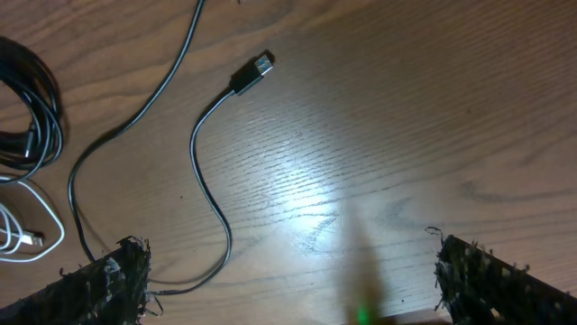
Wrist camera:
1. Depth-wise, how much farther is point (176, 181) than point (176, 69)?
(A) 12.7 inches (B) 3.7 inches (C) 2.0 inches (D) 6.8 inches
(C) 2.0 inches
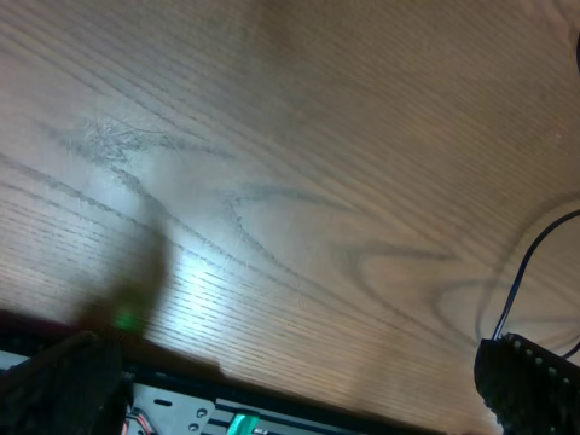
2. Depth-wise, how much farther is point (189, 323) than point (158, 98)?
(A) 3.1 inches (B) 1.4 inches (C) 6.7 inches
(A) 3.1 inches
